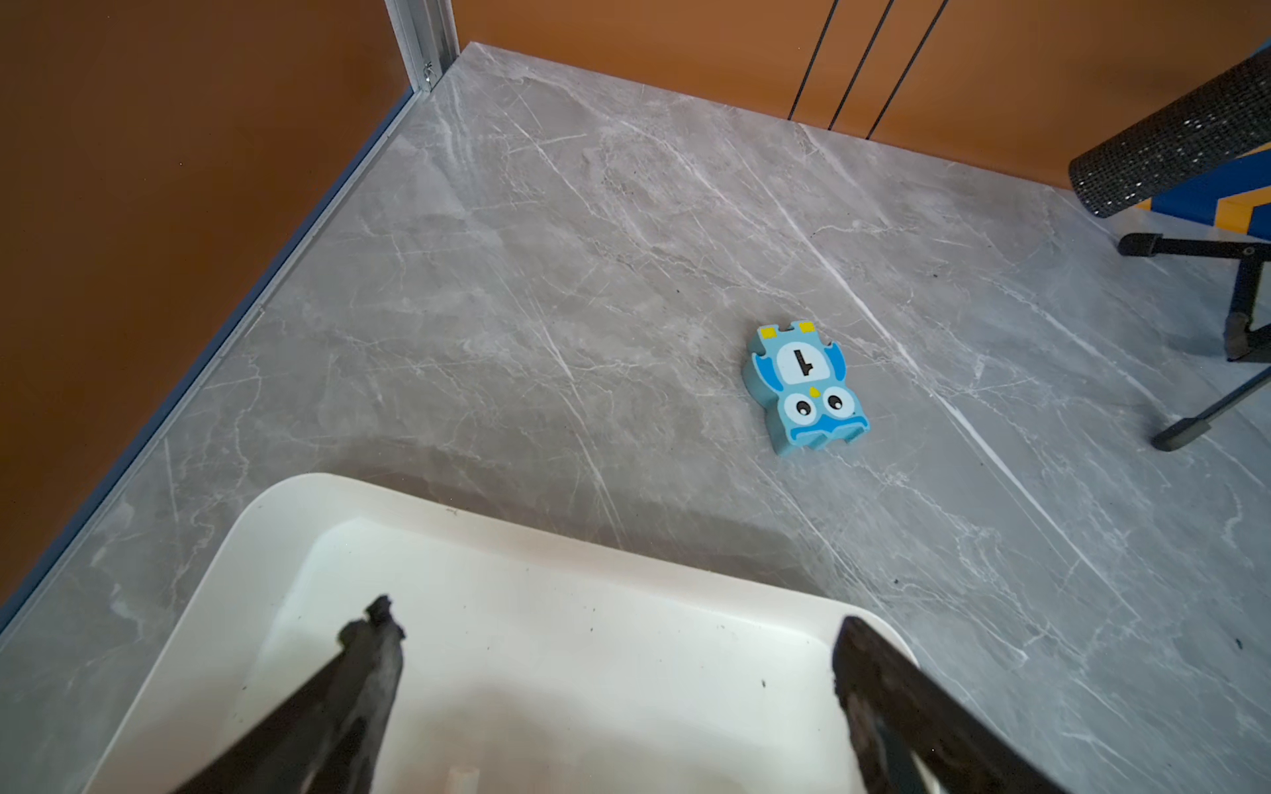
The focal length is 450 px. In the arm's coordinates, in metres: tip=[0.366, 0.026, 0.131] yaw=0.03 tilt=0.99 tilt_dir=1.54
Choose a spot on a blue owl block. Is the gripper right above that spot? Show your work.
Blue owl block: pixel (805, 385)
Where the gripper would land: (598, 652)
Gap right in the image: about 0.110 m
Gap up in the image: about 0.120 m
Image right, in the arm's axes = (cos(yaw), sin(yaw)) = (cos(0.03), sin(0.03)) = (1.000, 0.030)
Image up, in the arm's axes = (-sin(yaw), cos(yaw)) = (-0.030, 1.000)
Move = gap right * image right + gap up * image up = 0.110 * (1.000, 0.030) + 0.120 * (-0.030, 1.000) = (0.106, 0.123) m
Target = tip + move = (0.366, 0.026) + (0.106, 0.123) = (0.472, 0.149) m
Length of the move = sqrt(0.106^2 + 0.123^2) = 0.162 m
Lined up (within 0.02 m)? 0.162 >= 0.02, so no
